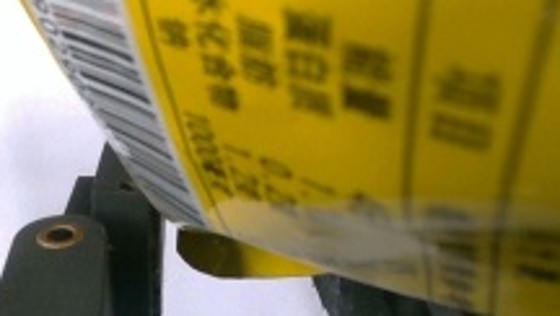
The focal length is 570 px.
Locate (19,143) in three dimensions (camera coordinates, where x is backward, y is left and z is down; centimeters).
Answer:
(-20.3, 9.9, -0.5)

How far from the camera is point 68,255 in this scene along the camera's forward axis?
6.9 cm

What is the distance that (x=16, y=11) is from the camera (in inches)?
9.77

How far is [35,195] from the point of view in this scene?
0.189 m

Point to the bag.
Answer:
(416, 42)

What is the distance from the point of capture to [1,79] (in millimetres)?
224

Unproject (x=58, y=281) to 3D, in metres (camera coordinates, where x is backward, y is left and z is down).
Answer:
(-0.065, 0.026, 0.015)

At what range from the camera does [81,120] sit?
0.206 meters

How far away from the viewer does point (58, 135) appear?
203 mm

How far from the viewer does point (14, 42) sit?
0.236 m

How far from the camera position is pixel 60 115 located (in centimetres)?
20.8
